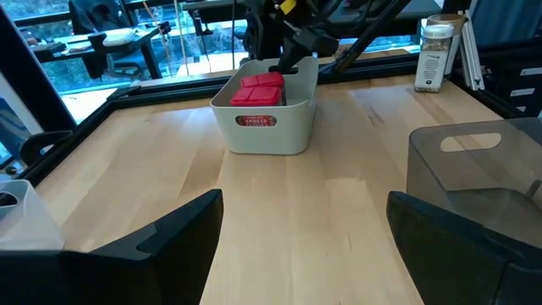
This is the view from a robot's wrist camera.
> Would the red pack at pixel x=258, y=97 have a smaller row number than the jar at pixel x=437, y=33 in an image array where row 0 is the top?
Options: yes | no
no
> For an observer opposite the camera and looking at it, does the jar appear to the right of the red pack?
Options: yes | no
no
> One statement says the jar is right of the image centre; another says it is left. Which should be accepted, the first or the second?
Options: the second | the first
the first
